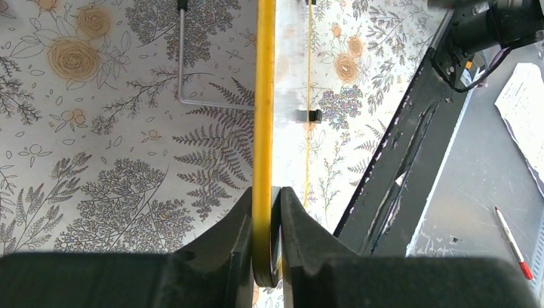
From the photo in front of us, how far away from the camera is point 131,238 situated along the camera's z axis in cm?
29.3

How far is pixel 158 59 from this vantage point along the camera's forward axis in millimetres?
322

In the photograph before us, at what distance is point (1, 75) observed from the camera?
0.848ft

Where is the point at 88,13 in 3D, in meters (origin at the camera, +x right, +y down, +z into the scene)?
(-0.168, -0.129, 0.295)

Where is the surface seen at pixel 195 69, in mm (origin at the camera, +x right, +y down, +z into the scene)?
(-81, -88, 340)

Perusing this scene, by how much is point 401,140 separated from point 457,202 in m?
0.163

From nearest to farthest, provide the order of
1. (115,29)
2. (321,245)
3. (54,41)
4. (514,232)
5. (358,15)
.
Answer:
(321,245)
(54,41)
(115,29)
(358,15)
(514,232)

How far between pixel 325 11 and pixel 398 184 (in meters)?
0.266

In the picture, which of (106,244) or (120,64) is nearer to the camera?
(106,244)

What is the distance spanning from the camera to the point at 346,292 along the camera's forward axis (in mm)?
33

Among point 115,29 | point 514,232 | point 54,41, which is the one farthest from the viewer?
point 514,232

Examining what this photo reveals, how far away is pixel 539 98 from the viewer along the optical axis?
74.3cm

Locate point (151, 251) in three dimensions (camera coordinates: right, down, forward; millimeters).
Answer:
(-111, 89, 300)

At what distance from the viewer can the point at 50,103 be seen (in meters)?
0.273

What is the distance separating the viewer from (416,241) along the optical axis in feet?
1.571

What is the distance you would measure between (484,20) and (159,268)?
25.98 inches

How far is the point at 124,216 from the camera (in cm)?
29.2

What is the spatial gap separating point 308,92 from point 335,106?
46 mm

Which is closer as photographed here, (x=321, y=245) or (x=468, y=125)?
(x=321, y=245)

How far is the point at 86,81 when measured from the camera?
28.8 centimetres

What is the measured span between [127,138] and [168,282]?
29.3cm

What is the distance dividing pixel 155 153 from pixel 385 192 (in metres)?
0.317

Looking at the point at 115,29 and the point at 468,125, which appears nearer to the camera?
the point at 115,29
